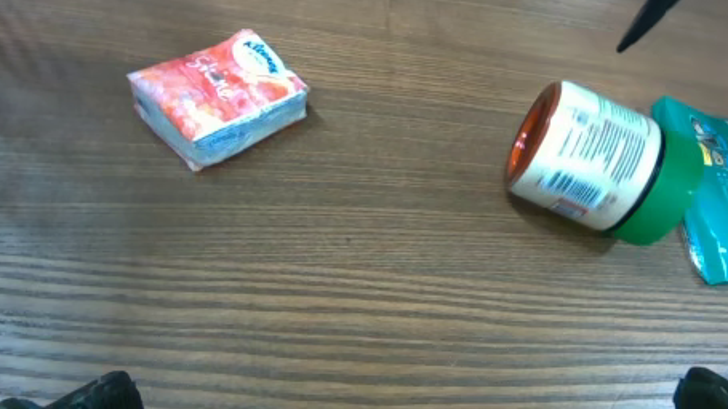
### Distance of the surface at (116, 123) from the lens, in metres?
0.276 metres

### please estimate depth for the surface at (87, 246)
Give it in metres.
0.239 metres

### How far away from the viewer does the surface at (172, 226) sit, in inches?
9.9 inches

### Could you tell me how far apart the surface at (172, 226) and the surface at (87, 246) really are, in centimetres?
3.5 centimetres

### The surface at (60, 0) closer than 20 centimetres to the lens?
nope

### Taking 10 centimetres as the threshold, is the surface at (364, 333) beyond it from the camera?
yep

